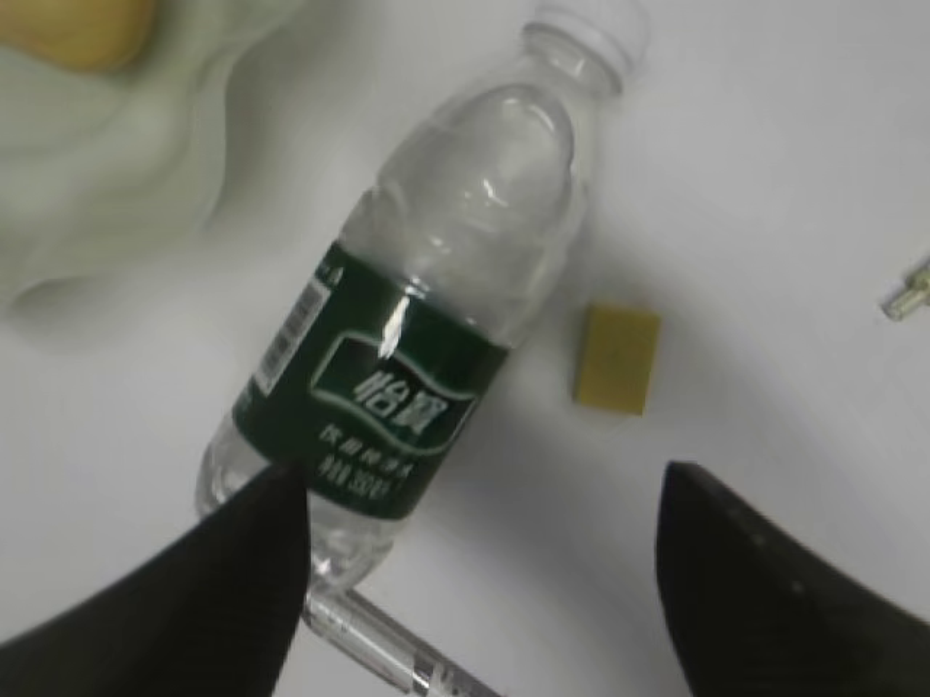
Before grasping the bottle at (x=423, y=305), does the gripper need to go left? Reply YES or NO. YES
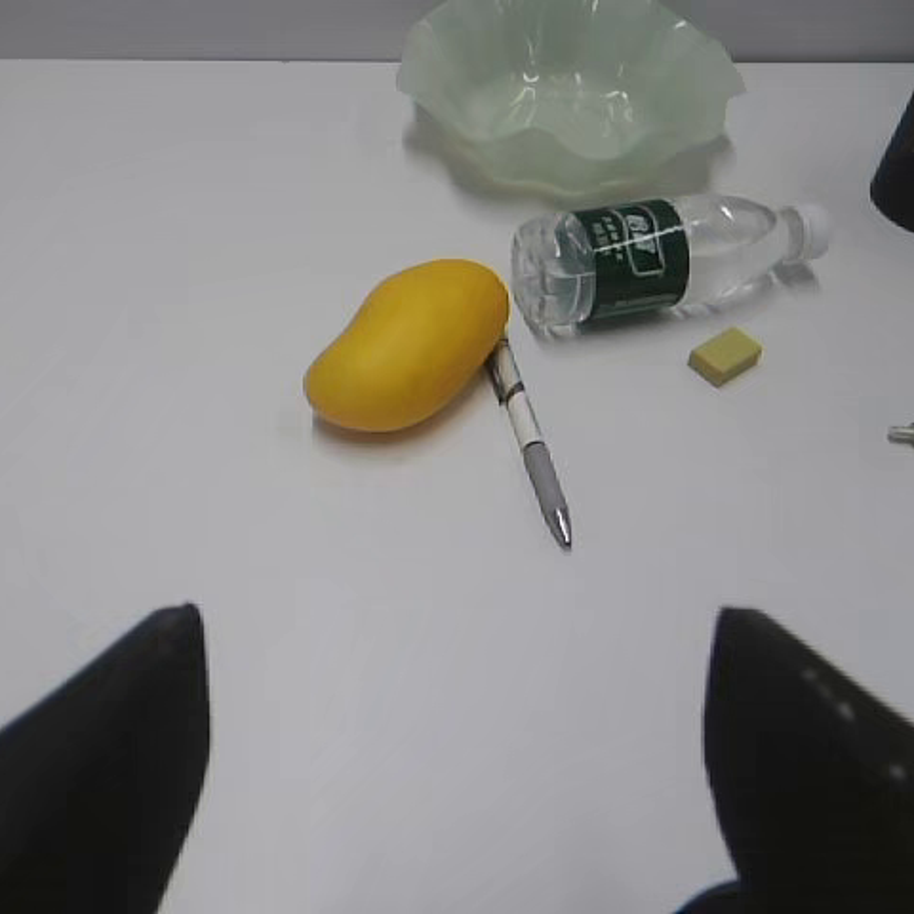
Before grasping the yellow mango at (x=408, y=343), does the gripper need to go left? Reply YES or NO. YES
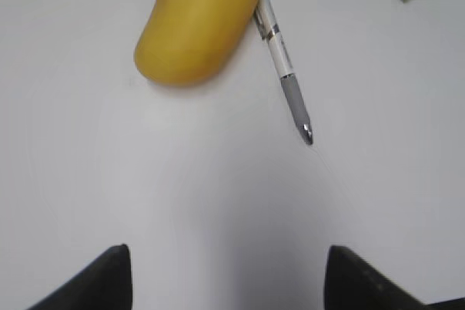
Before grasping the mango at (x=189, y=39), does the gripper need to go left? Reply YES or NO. YES
